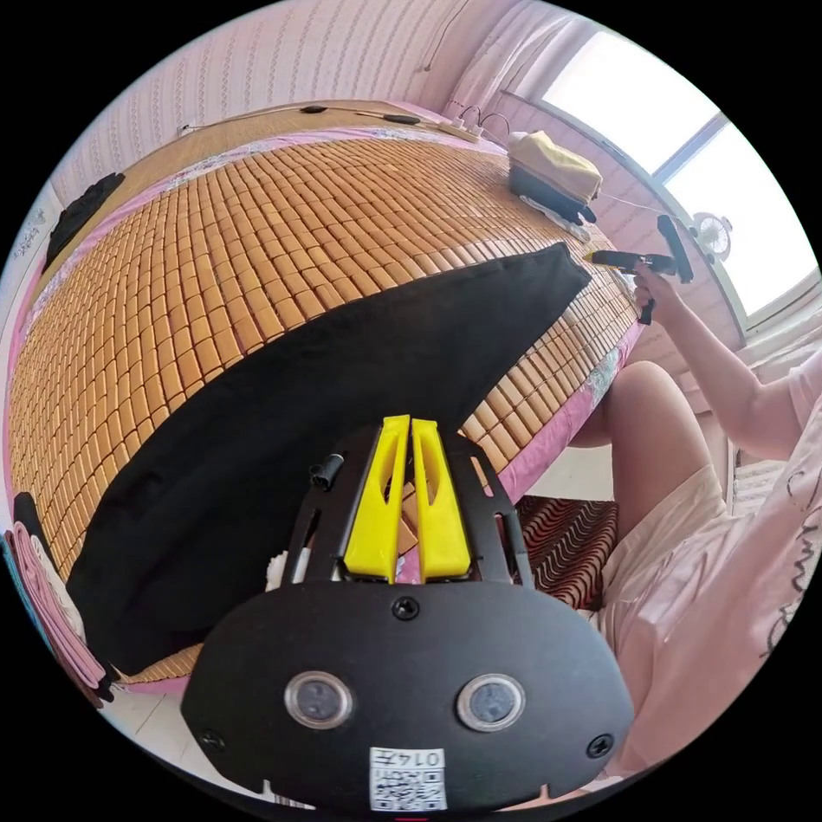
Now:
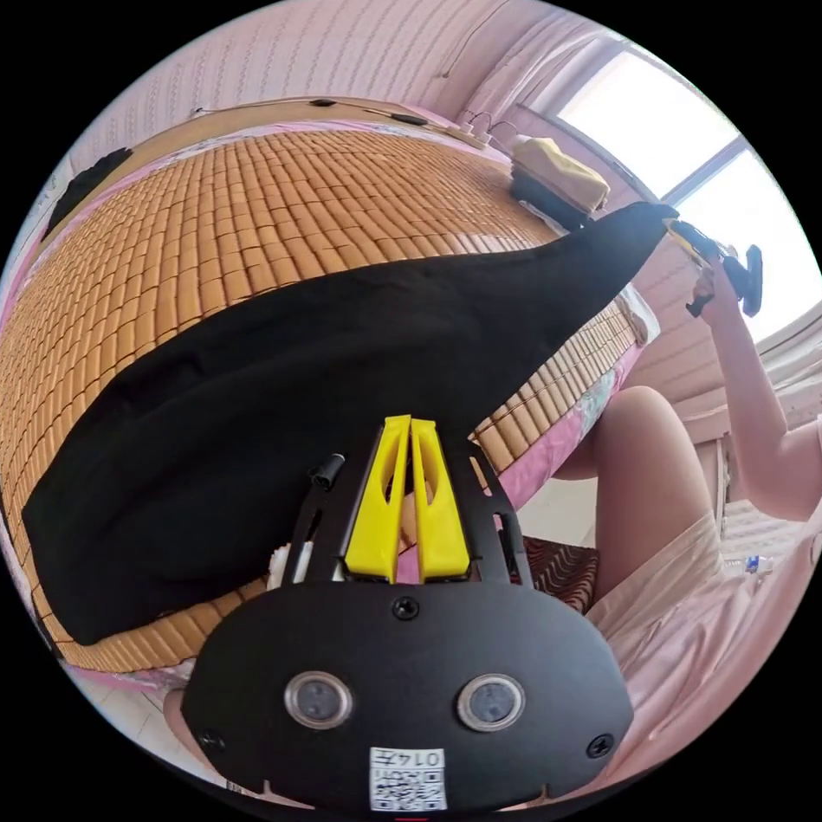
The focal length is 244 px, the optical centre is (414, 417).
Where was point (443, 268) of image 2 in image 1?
[470, 277]
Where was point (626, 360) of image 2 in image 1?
[629, 338]
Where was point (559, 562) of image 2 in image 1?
[585, 515]
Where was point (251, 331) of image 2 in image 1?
[336, 342]
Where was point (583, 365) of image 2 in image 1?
[590, 346]
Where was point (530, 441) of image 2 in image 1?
[553, 412]
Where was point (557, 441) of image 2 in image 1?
[574, 411]
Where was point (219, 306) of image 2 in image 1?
[299, 322]
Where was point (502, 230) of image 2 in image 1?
[510, 232]
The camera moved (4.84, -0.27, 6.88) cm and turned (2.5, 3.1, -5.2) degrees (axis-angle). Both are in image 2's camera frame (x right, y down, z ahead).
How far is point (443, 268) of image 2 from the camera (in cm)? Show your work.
In image 1: (470, 277)
Lens distortion: too large to triangulate
Estimated depth ≈ 26.5 cm
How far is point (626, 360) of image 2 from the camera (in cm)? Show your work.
In image 1: (629, 338)
Lens distortion: too large to triangulate
Estimated depth ≈ 43.2 cm
